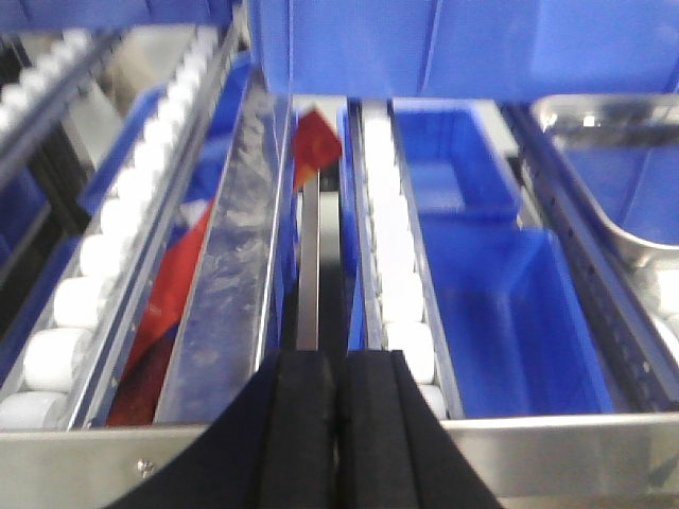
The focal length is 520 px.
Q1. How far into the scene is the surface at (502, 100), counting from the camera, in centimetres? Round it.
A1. 45

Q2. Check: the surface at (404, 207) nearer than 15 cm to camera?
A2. no

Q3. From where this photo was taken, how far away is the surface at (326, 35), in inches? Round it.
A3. 16

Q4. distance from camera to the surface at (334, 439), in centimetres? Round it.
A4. 8

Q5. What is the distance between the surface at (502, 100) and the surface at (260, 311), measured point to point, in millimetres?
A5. 305

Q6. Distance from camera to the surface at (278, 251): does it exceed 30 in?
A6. no

